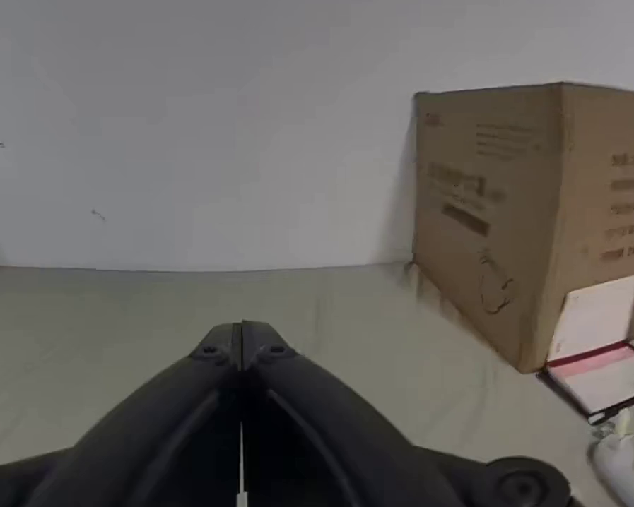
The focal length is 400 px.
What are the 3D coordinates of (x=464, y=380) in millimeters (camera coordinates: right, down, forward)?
(261, 229, 671)

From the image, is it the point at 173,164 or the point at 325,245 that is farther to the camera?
the point at 325,245

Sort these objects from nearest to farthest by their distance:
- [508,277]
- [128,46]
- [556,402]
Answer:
[556,402] → [508,277] → [128,46]

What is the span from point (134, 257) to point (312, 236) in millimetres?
523

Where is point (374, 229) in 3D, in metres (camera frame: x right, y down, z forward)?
(0.169, -0.066, 1.188)

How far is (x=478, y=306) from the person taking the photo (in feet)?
2.76

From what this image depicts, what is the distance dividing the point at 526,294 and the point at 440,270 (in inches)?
14.32

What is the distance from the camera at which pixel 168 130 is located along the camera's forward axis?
994 mm

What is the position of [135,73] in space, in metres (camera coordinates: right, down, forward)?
(-0.485, -0.479, 0.923)

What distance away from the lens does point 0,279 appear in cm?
93.4

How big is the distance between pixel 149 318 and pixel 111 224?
1.244 ft

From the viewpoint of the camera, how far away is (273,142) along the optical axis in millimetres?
1054

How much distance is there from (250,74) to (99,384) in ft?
2.72

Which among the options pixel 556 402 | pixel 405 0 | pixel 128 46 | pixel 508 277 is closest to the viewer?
pixel 556 402

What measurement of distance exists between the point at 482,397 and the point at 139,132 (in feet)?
3.32

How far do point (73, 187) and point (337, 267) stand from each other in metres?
0.81

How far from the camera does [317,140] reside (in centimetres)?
107.3

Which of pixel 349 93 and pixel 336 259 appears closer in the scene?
pixel 349 93

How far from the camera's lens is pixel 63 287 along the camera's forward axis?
0.94 meters

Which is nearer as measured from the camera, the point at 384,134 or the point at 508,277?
the point at 508,277

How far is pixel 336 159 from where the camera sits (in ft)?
3.61

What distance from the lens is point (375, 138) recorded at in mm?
1098

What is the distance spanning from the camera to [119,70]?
913mm
